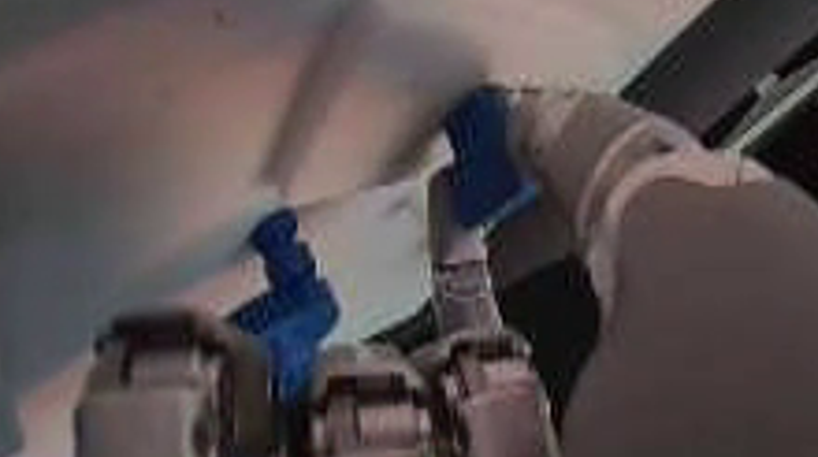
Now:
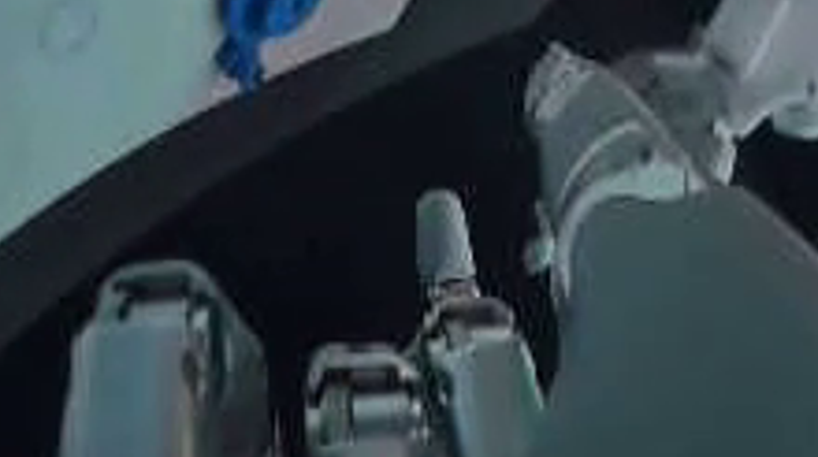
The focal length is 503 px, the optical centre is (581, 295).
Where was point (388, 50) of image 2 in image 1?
[411, 321]
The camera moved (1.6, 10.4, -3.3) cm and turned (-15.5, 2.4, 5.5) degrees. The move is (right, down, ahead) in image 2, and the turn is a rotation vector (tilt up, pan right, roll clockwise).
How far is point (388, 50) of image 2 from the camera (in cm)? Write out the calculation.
Match in image 1: (411, 321)
Lens distortion: too large to triangulate
Estimated depth ≈ 41.7 cm
